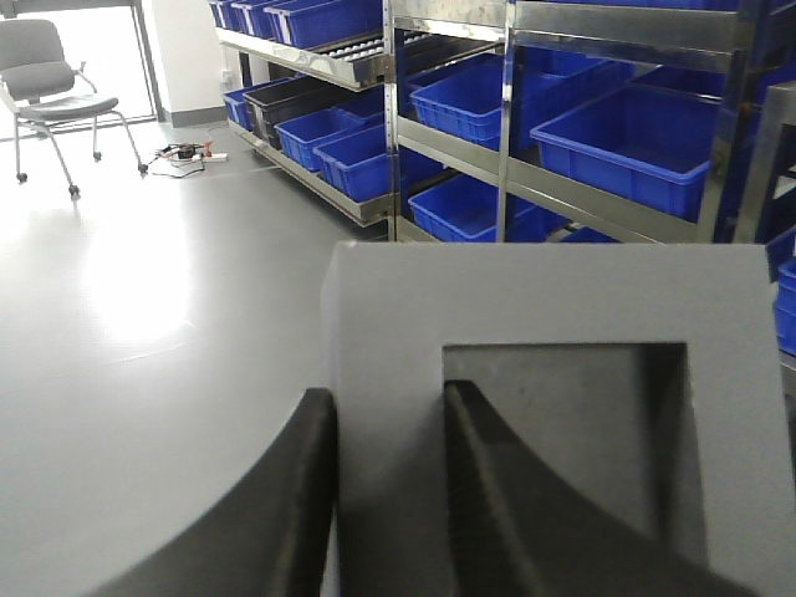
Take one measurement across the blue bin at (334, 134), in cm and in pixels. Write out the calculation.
Actual size ≈ 43.3 cm
Endpoints: (284, 151), (365, 124)
Apparent size = √((365 - 284)² + (151 - 124)²) = 85 px
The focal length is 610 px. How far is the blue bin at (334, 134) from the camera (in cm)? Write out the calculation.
Distance from the camera = focal length × actual size / apparent size = 610 × 43.3 / 85 = 310.7 cm
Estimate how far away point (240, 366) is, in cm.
188.6
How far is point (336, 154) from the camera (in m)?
2.72
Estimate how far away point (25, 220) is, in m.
3.07
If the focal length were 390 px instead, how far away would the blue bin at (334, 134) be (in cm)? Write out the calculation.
Distance from the camera = focal length × actual size / apparent size = 390 × 43.3 / 85 = 198.7 cm
